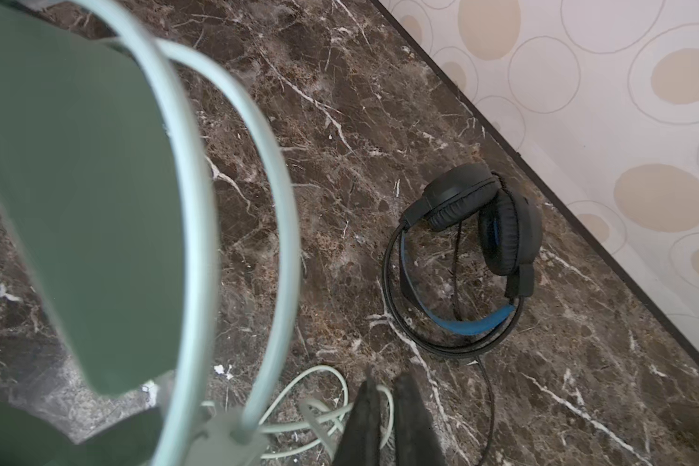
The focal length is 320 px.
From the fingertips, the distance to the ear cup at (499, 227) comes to 31.3 cm.
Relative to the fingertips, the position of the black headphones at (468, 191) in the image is higher.
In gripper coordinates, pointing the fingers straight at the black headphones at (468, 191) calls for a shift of 9.6 cm right and 5.8 cm down.
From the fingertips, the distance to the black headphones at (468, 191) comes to 29.2 cm.
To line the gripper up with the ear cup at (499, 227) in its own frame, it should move 13.6 cm right and 9.8 cm down.
